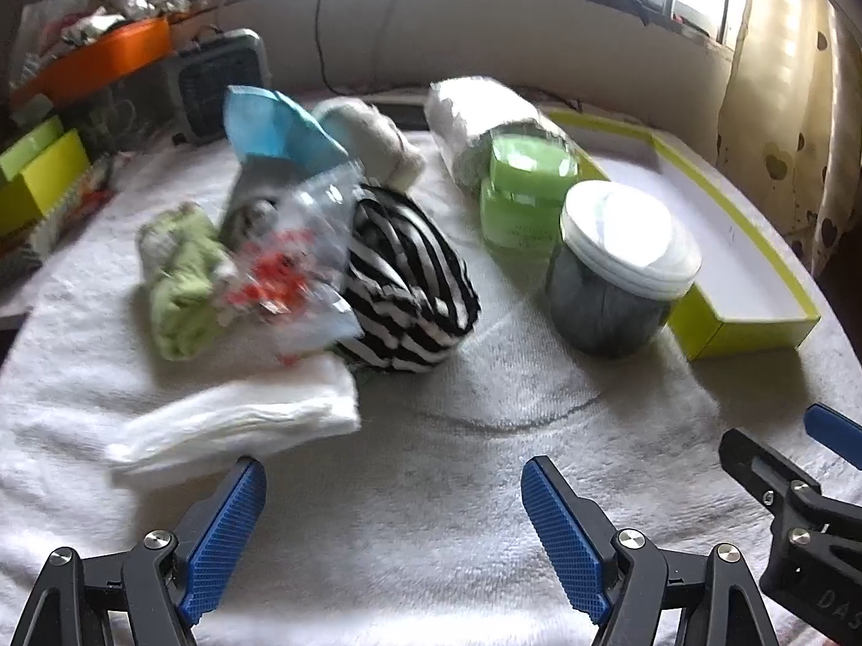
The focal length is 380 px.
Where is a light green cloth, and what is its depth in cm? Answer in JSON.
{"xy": [179, 248], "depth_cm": 17.5}
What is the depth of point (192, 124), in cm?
32.9
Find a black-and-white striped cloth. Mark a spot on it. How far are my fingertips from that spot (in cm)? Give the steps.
Where the fingertips would meet: at (390, 457), depth ≈ 13.1 cm
Black-and-white striped cloth: at (411, 293), depth ≈ 13.4 cm
Ahead = object depth − fingertip depth = 13.4 − 13.1 = 0.3 cm
Right of the fingertips ≈ 0.7 cm
Down from the fingertips ≈ -5.8 cm
Total distance = √(ahead² + right² + down²) = √(0.3² + 0.7² + (-5.8)²) = 5.8 cm
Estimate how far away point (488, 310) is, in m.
0.183
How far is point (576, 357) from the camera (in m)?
0.164
